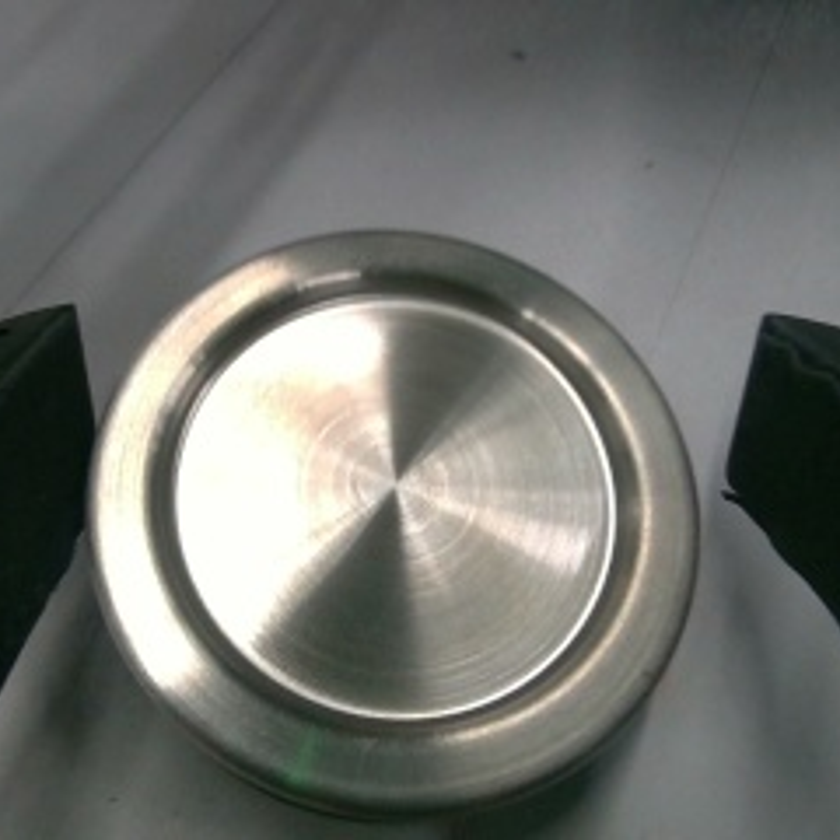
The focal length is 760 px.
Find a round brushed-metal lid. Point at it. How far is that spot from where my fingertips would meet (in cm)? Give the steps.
Where the fingertips would meet: pixel (401, 387), depth ≈ 10.8 cm
Round brushed-metal lid: pixel (397, 509), depth ≈ 9.0 cm
Ahead = object depth - fingertip depth = 9.0 - 10.8 = -1.8 cm
Right of the fingertips ≈ -0.1 cm
Down from the fingertips ≈ 1.5 cm
Total distance = sqrt(ahead^2 + right^2 + down^2) = sqrt((-1.8)^2 + (-0.1)^2 + 1.5^2) = 2.3 cm
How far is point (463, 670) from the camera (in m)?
0.083
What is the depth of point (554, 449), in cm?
9.4
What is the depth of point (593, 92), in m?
0.147
